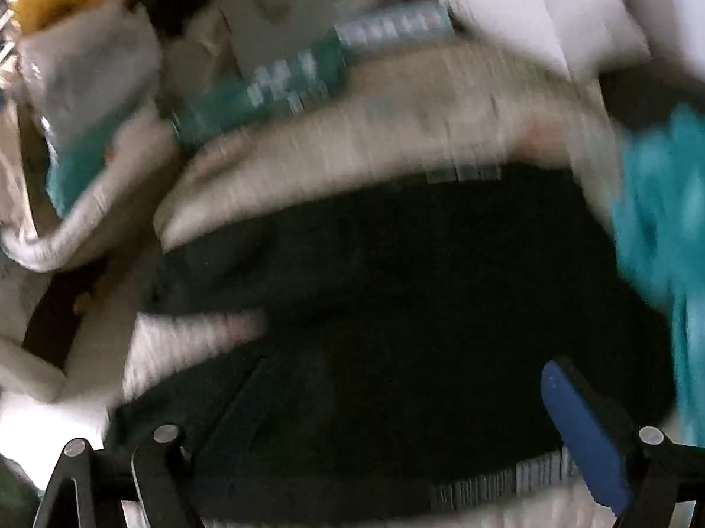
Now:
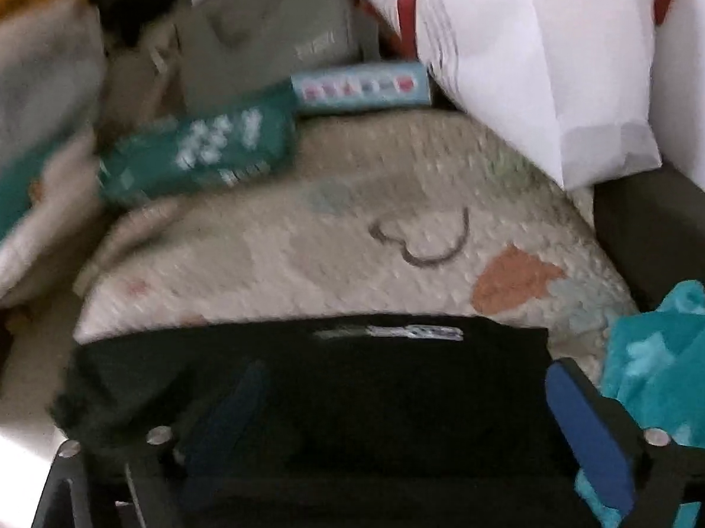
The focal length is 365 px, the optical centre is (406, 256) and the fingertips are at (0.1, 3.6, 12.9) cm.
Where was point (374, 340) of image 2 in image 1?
[429, 185]
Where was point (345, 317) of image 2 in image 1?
[404, 177]
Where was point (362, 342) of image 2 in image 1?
[419, 185]
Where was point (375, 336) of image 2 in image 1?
[429, 184]
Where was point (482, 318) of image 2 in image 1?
[516, 163]
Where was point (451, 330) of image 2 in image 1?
[492, 172]
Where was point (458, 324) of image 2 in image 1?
[497, 169]
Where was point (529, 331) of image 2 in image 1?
[556, 171]
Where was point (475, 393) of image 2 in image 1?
[516, 207]
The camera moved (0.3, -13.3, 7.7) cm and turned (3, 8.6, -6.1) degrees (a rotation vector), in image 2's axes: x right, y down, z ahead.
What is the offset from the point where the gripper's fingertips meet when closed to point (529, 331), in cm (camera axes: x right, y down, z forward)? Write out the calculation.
Match in image 1: (556, 171)
Lens distortion: too large to triangulate
Depth by eye ≈ 29.5 cm
Right of the camera ≈ 10.5 cm
Down from the camera ≈ 6.4 cm
Offset = (right, down, depth) - fingertips = (10.5, 6.4, 29.5) - (0.1, 3.6, 12.9) = (10.4, 2.8, 16.6) cm
Is that point where the fingertips would close? no
